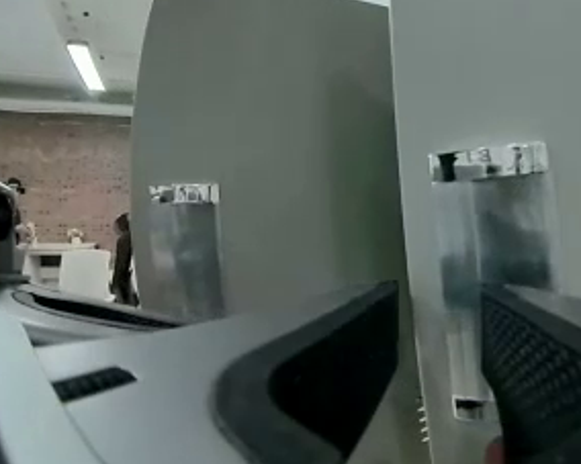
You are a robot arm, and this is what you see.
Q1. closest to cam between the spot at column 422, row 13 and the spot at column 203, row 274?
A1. spot at column 422, row 13

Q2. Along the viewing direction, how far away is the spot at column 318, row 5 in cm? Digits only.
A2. 20.1

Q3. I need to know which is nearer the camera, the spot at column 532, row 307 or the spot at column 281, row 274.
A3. spot at column 532, row 307

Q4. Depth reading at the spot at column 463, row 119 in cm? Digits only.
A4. 8.6

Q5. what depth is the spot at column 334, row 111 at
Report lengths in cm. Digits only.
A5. 21.0

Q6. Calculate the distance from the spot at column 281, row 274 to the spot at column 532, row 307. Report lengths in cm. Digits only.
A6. 16.6

